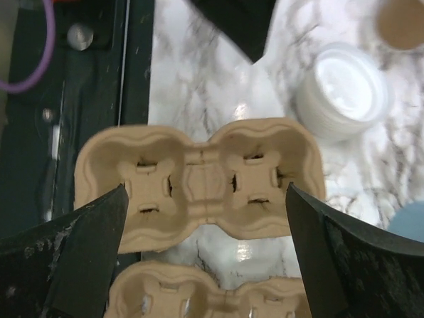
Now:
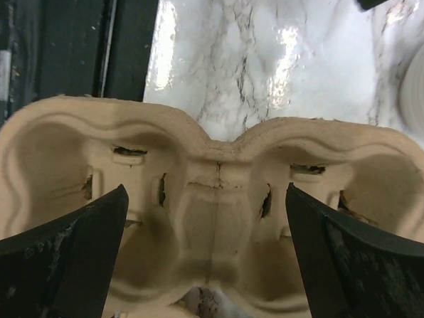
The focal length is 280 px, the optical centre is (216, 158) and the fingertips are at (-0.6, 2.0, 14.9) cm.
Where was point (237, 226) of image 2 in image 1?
[217, 179]
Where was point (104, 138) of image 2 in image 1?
[138, 146]
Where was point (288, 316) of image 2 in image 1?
[259, 231]
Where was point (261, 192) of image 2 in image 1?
[229, 172]
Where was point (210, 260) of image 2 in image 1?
[206, 205]
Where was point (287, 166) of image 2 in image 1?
[241, 157]
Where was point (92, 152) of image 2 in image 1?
[123, 169]
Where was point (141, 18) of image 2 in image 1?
[139, 98]
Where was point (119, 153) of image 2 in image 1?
[140, 166]
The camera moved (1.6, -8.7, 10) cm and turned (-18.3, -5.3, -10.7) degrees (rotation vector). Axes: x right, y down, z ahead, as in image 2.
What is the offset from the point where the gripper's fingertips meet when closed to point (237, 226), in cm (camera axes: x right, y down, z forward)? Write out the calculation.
In image 1: (217, 179)
Lens distortion: small
Corrected for the turn = (217, 179) rotated by (18.3, 5.3, 10.7) degrees = (248, 91)
Parallax in y = 91 - 226 = -135 px
Pixels from centre = 91 - 158 = -67 px
Depth = (focal length × move down - pixels from centre × move ahead) / parallax = (280 × (-8.7) - (-67) × 10) / (-135) = (-2436 - (-670)) / (-135) = -1766 / (-135) = 13.1 cm
Right of the camera = (x - centre x) × depth / focal length = (237 - 216) × 13.1 / 280 = 1.0 cm
Down from the camera = (y - centre y) × depth / focal length = (226 - 158) × 13.1 / 280 = 3.2 cm
From the fingertips = (right, down, depth) - fingertips = (1.0, 3.2, 13.1) - (-0.6, 2.0, 14.9) = (1.6, 1.2, -1.8) cm
Is that point where the fingertips would close? yes
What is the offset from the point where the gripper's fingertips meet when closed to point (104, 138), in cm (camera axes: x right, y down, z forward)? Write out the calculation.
In image 1: (138, 146)
Lens distortion: small
Corrected for the turn = (138, 146) rotated by (18.3, 5.3, 10.7) degrees = (173, 41)
Parallax in y = 41 - 138 = -97 px
Pixels from centre = 41 - 158 = -117 px
Depth = (focal length × move down - pixels from centre × move ahead) / parallax = (280 × (-8.7) - (-117) × 10) / (-97) = (-2436 - (-1170)) / (-97) = -1266 / (-97) = 13.1 cm
Right of the camera = (x - centre x) × depth / focal length = (104 - 216) × 13.1 / 280 = -5.2 cm
Down from the camera = (y - centre y) × depth / focal length = (138 - 158) × 13.1 / 280 = -0.9 cm
From the fingertips = (right, down, depth) - fingertips = (-5.2, -0.9, 13.1) - (-0.6, 2.0, 14.9) = (-4.6, -2.9, -1.8) cm
Is that point where the fingertips would close? no
